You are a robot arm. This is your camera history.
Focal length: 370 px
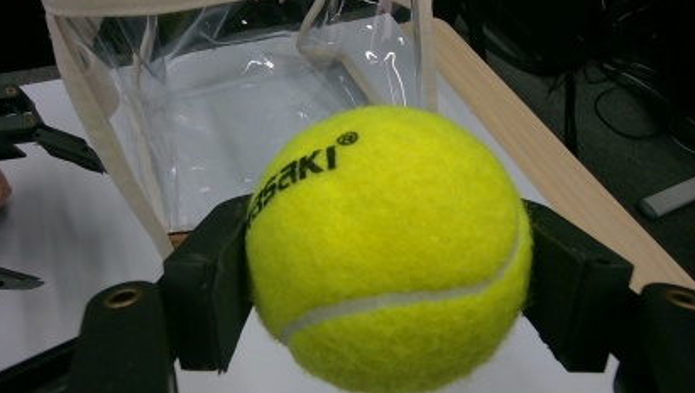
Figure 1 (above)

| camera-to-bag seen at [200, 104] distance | 39cm |
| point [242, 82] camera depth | 42cm |
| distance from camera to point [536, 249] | 8cm |
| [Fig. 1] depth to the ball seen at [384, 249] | 6cm |
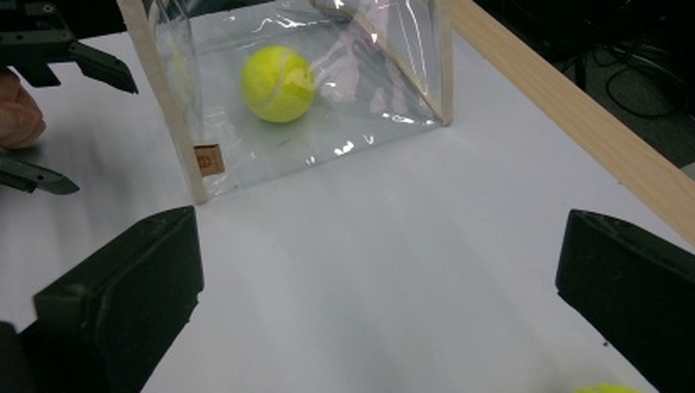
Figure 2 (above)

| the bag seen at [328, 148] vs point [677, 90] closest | the bag seen at [328, 148] |
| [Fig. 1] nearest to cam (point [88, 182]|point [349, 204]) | point [349, 204] |
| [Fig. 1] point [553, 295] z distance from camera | 8cm |
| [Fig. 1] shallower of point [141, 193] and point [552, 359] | point [141, 193] |
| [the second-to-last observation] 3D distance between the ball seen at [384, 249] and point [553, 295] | 4cm |
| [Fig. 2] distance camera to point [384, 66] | 41cm |
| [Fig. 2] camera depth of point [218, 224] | 29cm |
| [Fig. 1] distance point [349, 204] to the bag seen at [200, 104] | 38cm |
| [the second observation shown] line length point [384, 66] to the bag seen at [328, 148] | 14cm |
